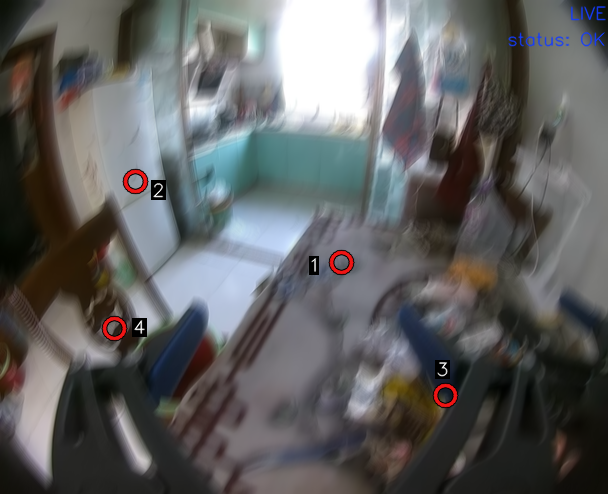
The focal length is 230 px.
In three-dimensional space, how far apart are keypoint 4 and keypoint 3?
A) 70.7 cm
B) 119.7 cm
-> A
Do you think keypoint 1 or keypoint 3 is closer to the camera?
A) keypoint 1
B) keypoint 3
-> B
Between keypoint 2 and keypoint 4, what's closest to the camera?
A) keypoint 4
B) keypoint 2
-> A
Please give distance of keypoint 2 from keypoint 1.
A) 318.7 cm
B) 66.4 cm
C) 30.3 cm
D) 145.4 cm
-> D
